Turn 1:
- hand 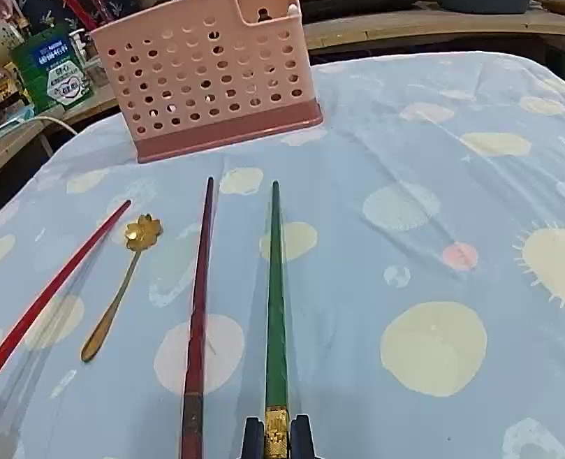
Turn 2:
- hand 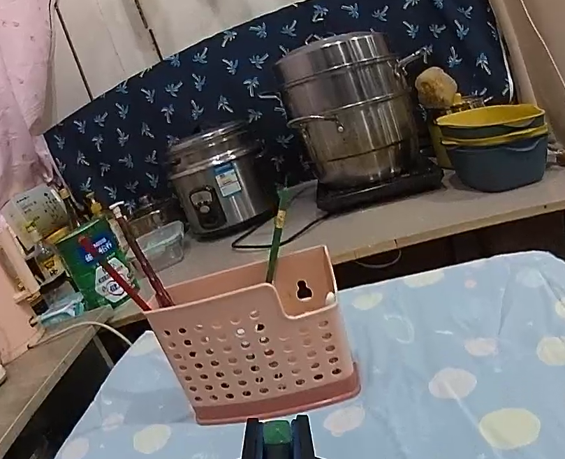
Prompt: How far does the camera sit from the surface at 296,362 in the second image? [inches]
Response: about 15.9 inches

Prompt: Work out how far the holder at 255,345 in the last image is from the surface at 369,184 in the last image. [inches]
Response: about 23.5 inches

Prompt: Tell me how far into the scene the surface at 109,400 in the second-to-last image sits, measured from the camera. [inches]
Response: about 7.2 inches

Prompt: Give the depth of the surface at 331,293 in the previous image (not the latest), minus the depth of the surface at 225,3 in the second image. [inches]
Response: -41.1 inches

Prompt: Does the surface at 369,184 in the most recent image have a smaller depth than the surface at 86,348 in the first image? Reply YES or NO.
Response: NO

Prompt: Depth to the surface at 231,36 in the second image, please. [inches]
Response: about 46.3 inches

